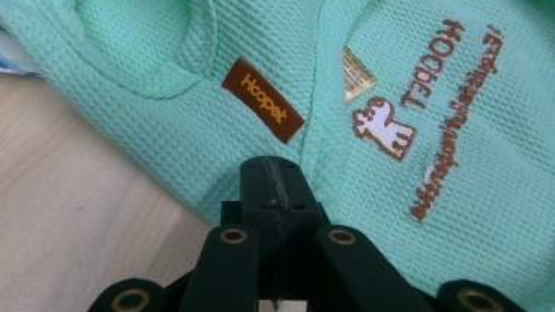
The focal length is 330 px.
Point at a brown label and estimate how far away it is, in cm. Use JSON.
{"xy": [246, 83], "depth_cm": 9.8}
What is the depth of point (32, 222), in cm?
10.7
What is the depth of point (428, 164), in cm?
12.3
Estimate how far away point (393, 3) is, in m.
0.14
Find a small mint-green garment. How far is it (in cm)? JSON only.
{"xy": [135, 47], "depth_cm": 10.0}
